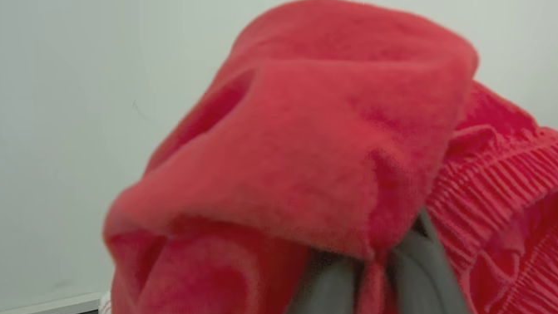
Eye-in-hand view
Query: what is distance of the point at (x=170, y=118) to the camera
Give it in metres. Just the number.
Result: 0.601
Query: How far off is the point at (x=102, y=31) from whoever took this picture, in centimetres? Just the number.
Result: 52.5
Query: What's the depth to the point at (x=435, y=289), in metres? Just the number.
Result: 0.064
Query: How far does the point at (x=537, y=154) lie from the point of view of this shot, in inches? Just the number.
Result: 4.0
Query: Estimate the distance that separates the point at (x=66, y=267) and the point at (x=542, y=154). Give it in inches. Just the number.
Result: 27.4
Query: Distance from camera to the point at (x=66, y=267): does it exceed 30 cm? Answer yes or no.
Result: Yes.
